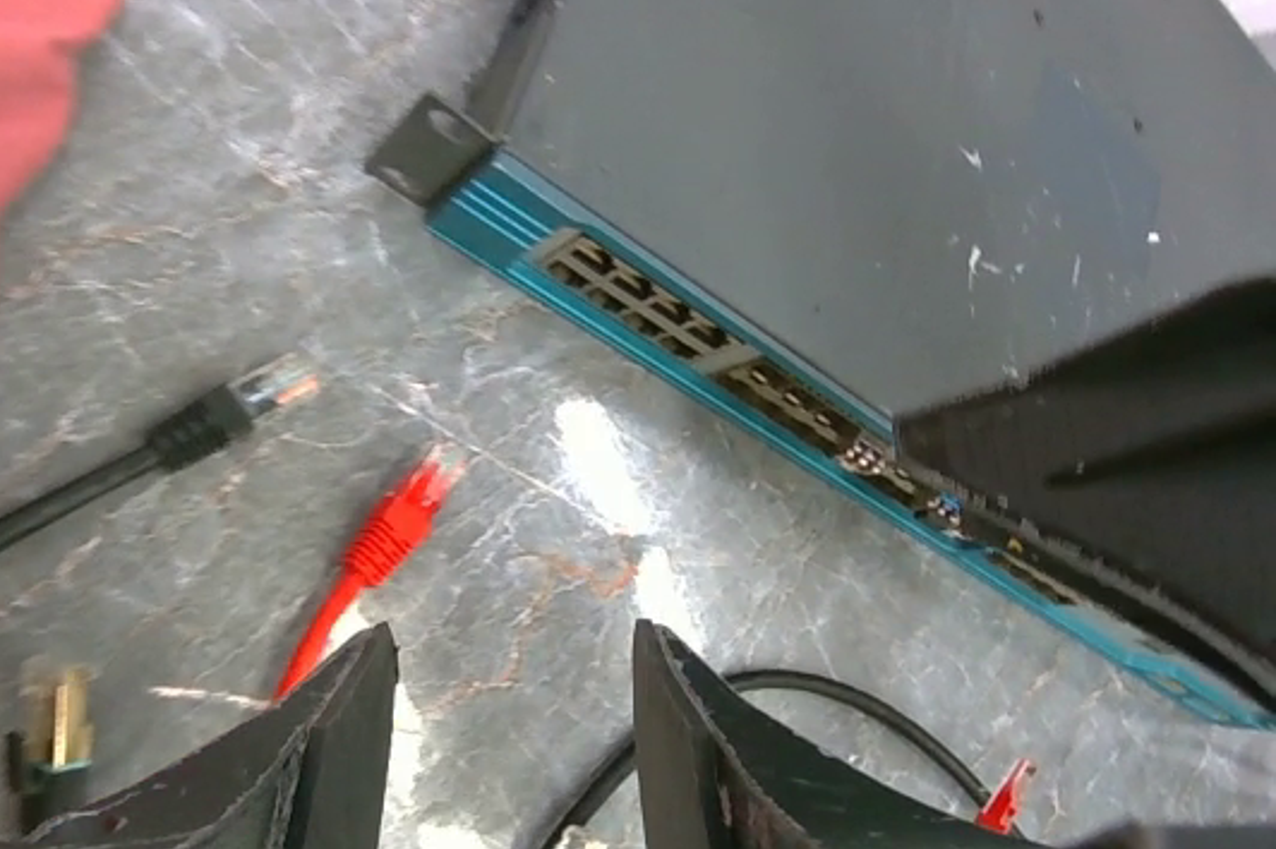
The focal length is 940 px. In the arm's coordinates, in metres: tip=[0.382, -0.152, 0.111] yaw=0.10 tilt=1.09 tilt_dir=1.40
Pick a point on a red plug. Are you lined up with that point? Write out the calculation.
Red plug: pixel (399, 526)
Where the gripper would land, going straight down: (331, 658)
Offset right in the image ≈ 0.013 m
Offset up in the image ≈ 0.033 m
Image right, in the arm's axes = (cos(yaw), sin(yaw)) = (cos(0.10), sin(0.10)) = (0.995, 0.100)
Image up, in the arm's axes = (-sin(yaw), cos(yaw)) = (-0.100, 0.995)
Move = offset right · image right + offset up · image up = 0.013 · (0.995, 0.100) + 0.033 · (-0.100, 0.995) = (0.010, 0.034) m
Target = tip + move = (0.382, -0.152) + (0.010, 0.034) = (0.392, -0.118) m
Distance to move = √(0.010² + 0.034²) = 0.035 m
Lined up (within 0.02 m)? 0.035 ≥ 0.02, so no
